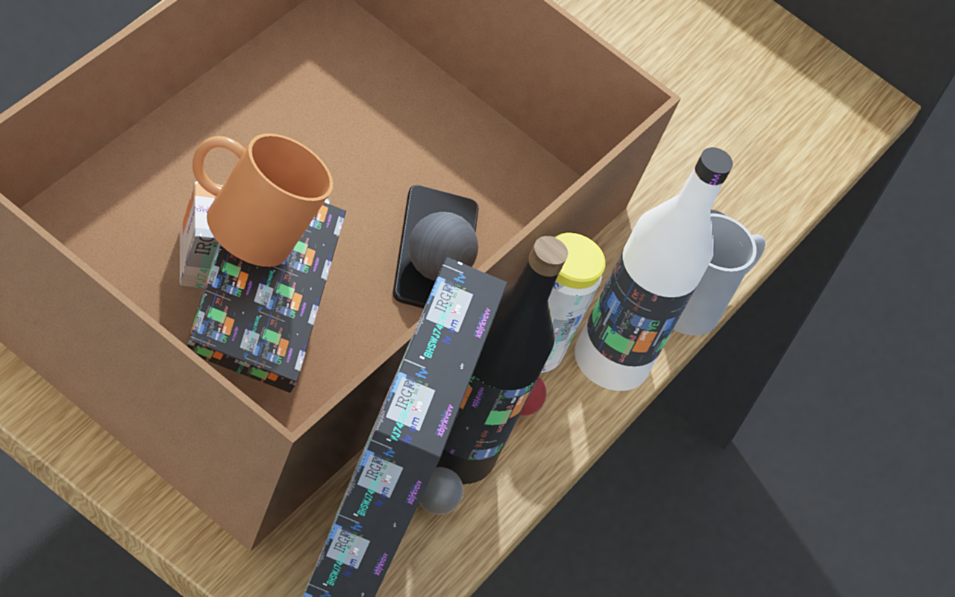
From the look of it, the box at (408, 433) is 6.9 ft from the camera.
Looking through the camera, the mug at (264, 196) is about 7.8 ft away.
Of the spot at (853, 281) and the spot at (21, 175), the one farther from the camera is the spot at (853, 281).
Comparing how far the spot at (500, 96) and the spot at (330, 586) are from the camera, the nearer is the spot at (330, 586).
The picture puts the bottle at (506, 366) at a depth of 7.7 ft.
The ball at (442, 492) has a depth from the camera of 8.0 ft.
The bottle at (506, 366) lies at a distance from the box at (408, 433) of about 0.8 ft.
